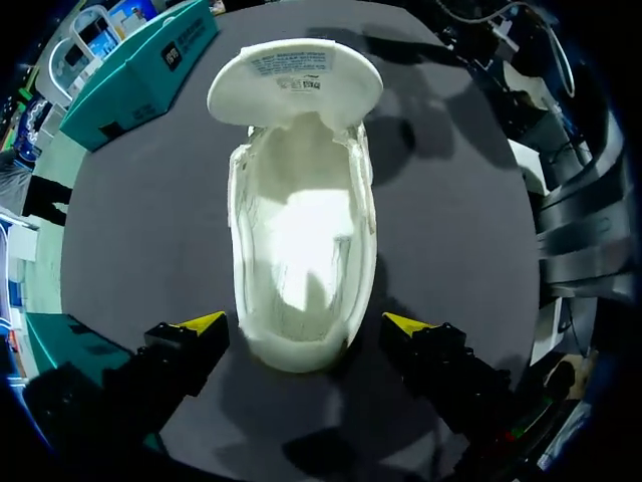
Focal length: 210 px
[request] Camera distance of the point at (212,194)? [inches] Roughly is fine.
[reply] 9
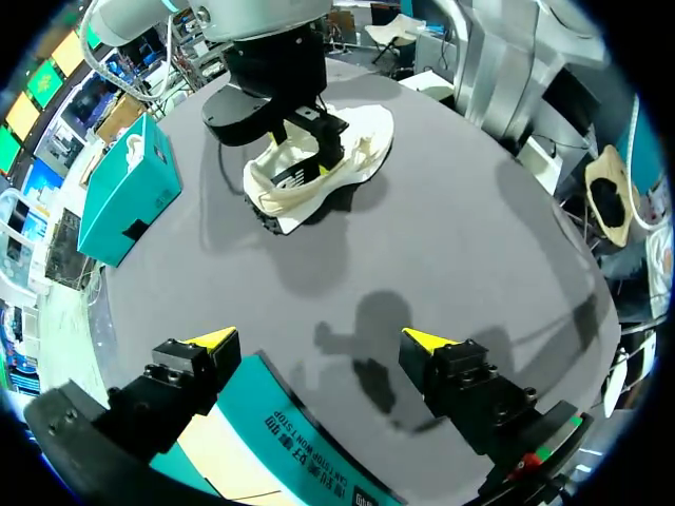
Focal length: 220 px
[request] Camera distance of the shoe at pixel (364,158)? [inches] Roughly is fine.
[reply] 13
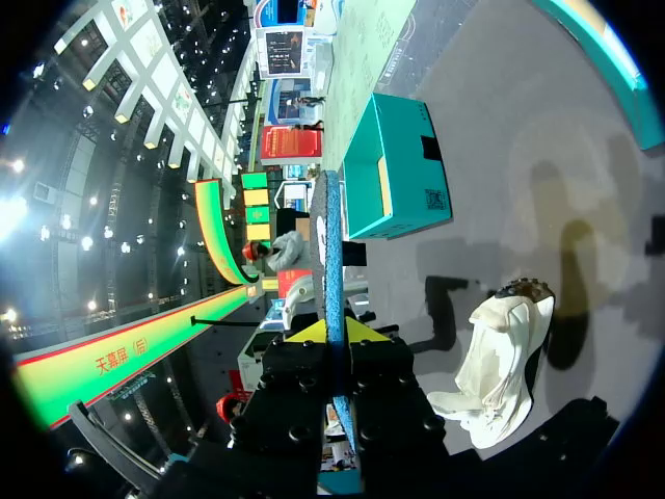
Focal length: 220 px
[request] Camera distance of the point at (445,179)? [inches] Roughly is fine.
[reply] 16
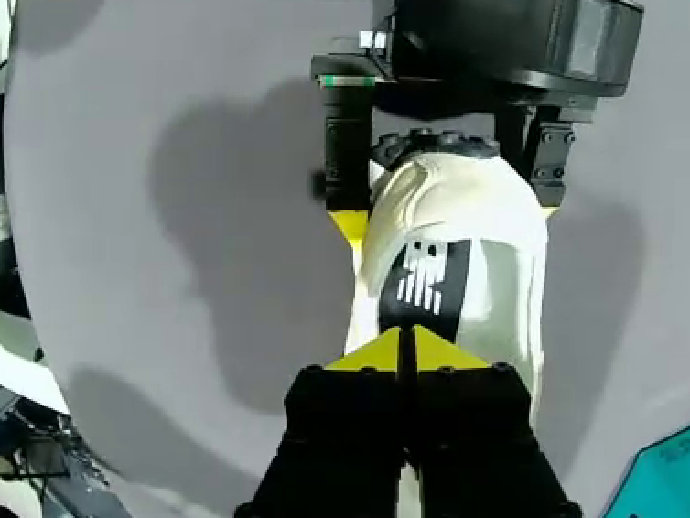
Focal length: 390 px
[request] Camera distance of the shoe at pixel (445,253)? [inches] Roughly is fine.
[reply] 8
